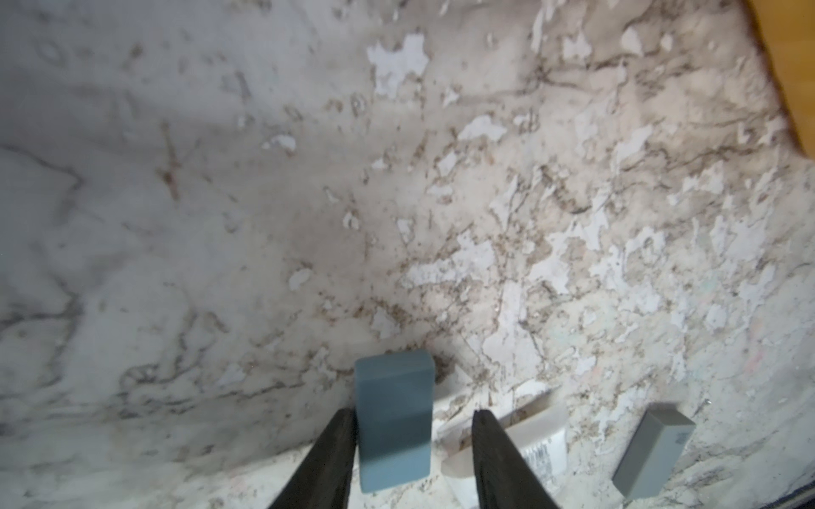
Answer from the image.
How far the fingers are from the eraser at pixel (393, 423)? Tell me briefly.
I estimate 0.8 centimeters.

